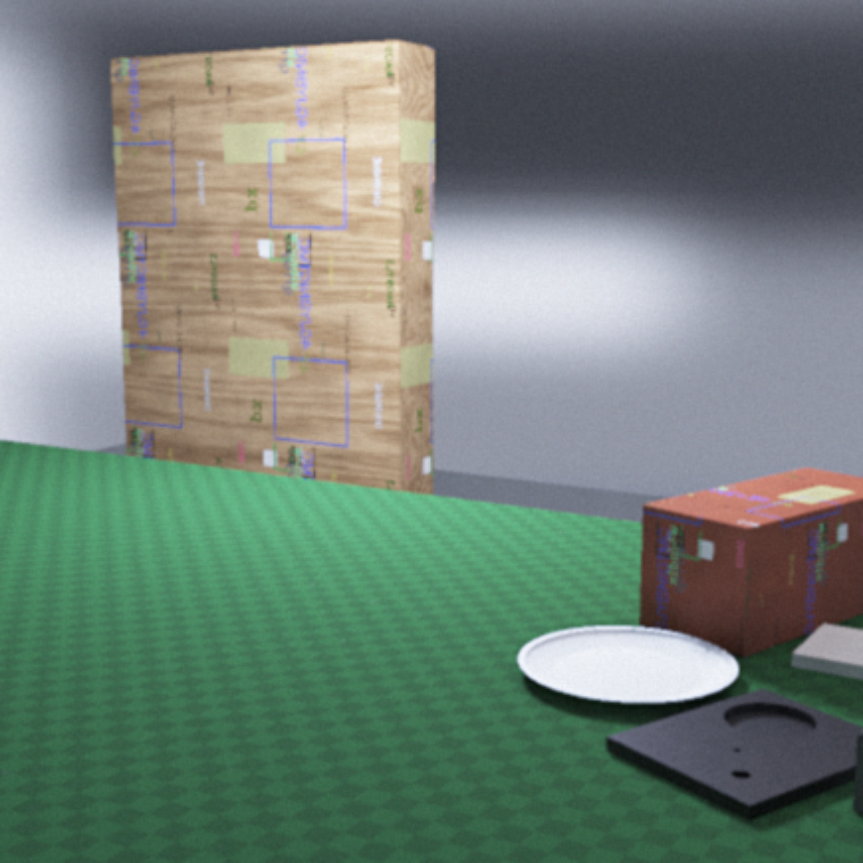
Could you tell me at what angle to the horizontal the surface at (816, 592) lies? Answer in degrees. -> 90
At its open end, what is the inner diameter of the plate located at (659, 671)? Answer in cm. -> 13
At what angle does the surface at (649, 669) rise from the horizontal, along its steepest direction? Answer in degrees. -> 0
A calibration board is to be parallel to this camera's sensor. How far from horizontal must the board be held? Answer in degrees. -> 80
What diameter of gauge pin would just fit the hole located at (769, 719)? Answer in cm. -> 5
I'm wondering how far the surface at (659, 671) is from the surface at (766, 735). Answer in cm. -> 11
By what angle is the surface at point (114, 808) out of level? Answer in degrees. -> 0
